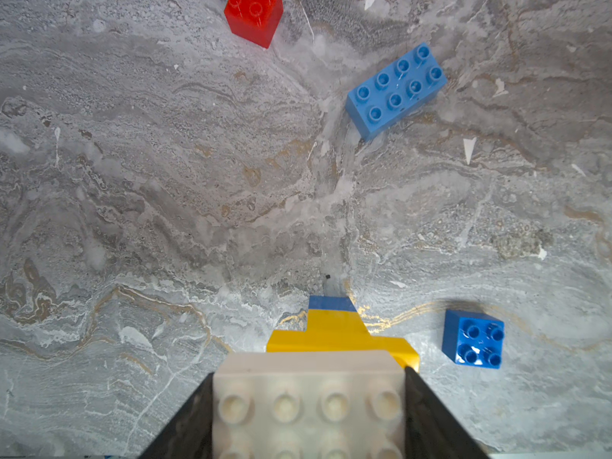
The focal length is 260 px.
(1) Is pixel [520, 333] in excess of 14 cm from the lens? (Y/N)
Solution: Y
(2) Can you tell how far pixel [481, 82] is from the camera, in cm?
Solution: 19.4 cm
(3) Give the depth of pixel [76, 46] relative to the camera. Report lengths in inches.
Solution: 8.3 in
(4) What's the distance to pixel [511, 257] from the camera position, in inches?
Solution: 7.5 in
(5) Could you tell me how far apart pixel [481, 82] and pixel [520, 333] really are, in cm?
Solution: 18.0 cm
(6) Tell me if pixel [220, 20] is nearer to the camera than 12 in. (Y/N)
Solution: Y
